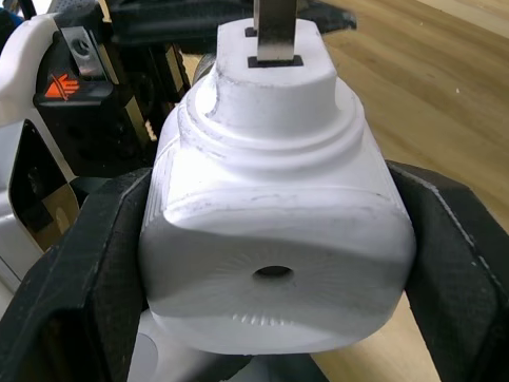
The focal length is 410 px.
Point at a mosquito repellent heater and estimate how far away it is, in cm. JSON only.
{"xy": [275, 229], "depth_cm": 7.1}
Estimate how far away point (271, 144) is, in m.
0.07
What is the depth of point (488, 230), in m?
0.07
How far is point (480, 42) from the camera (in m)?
0.26
